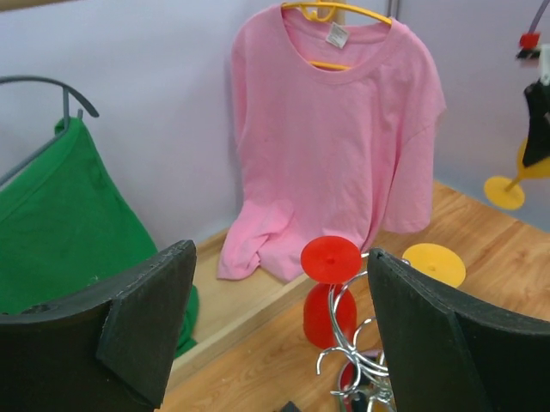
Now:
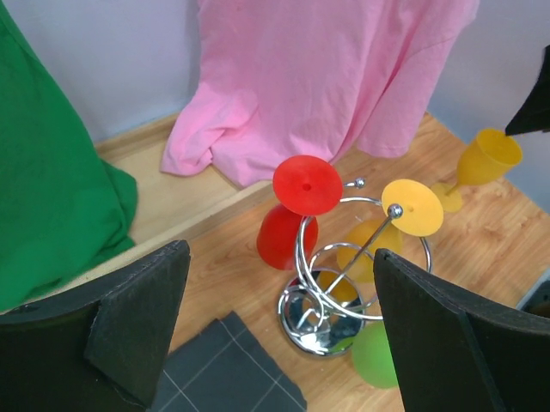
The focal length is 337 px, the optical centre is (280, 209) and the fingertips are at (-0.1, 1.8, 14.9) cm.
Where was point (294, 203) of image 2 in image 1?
[321, 275]
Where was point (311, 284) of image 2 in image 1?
[345, 345]
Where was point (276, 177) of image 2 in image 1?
[303, 257]
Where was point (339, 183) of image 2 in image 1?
[357, 252]
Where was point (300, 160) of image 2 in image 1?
[322, 240]
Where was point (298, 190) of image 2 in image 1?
[323, 265]
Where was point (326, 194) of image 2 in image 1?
[348, 264]
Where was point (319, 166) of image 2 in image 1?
[339, 242]
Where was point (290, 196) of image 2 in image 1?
[316, 270]
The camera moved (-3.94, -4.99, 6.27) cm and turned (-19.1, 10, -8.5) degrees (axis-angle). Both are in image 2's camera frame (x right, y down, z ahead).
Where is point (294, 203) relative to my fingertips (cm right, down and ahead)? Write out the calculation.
In image 1: (321, 275)
Lens distortion: small
With the camera's turn undone = (321, 275) rotated by (19.1, -10, 8.5) degrees = (260, 162)
Disparity in y = 162 - 203 = -41 px
Pixels from centre = 162 - 209 = -47 px
Depth = (focal length * move down - pixels from centre * move ahead) / disparity = (337 * (-4.99) - (-47) * 6.27) / (-41) = (-1681.63 - (-294.69)) / (-41) = -1386.94 / (-41) = 33.8 cm
Right of the camera = (x - centre x) * depth / focal length = (294 - 280) * 33.8 / 337 = 1.4 cm
Down from the camera = (y - centre y) * depth / focal length = (203 - 209) * 33.8 / 337 = -0.6 cm
Offset = (right, down, depth) - fingertips = (1.4, -0.6, 33.8) - (-0.1, 1.8, 14.9) = (1.5, -2.4, 18.9) cm
If I closed now, would that point be between the fingertips? no
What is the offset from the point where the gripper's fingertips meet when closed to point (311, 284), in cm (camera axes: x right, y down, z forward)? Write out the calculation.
In image 1: (345, 345)
Lens distortion: small
With the camera's turn undone = (345, 345) rotated by (19.1, -10, 8.5) degrees = (272, 228)
Disparity in y = 228 - 284 = -56 px
Pixels from centre = 228 - 209 = 19 px
Depth = (focal length * move down - pixels from centre * move ahead) / disparity = (337 * (-4.99) - 19 * 6.27) / (-56) = (-1681.63 - 119.13) / (-56) = -1800.76 / (-56) = 32.2 cm
Right of the camera = (x - centre x) * depth / focal length = (311 - 280) * 32.2 / 337 = 3.0 cm
Down from the camera = (y - centre y) * depth / focal length = (284 - 209) * 32.2 / 337 = 7.2 cm
Offset = (right, down, depth) - fingertips = (3.0, 7.2, 32.2) - (-0.1, 1.8, 14.9) = (3.1, 5.4, 17.3) cm
If I closed now, would that point be between the fingertips? no
